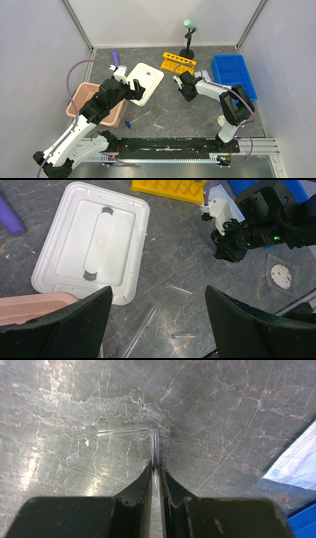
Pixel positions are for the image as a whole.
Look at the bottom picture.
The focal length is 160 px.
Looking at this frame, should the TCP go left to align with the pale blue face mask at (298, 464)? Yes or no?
No.
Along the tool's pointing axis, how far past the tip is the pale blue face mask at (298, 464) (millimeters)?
~8 millimeters.
